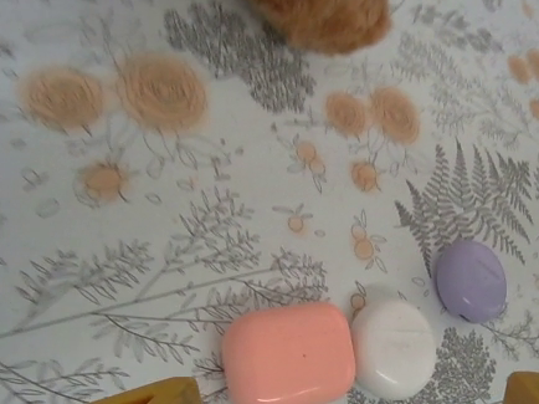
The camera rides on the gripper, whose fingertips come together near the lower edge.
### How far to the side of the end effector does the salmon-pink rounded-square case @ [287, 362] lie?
2.6 centimetres left

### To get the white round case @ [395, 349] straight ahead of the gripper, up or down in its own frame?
down

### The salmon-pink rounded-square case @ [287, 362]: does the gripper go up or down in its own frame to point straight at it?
down

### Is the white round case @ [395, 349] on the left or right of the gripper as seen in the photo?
right

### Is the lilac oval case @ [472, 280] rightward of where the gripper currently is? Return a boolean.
true

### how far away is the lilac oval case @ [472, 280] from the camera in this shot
28.2 centimetres

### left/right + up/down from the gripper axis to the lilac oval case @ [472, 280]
7.1 centimetres right, 8.1 centimetres down

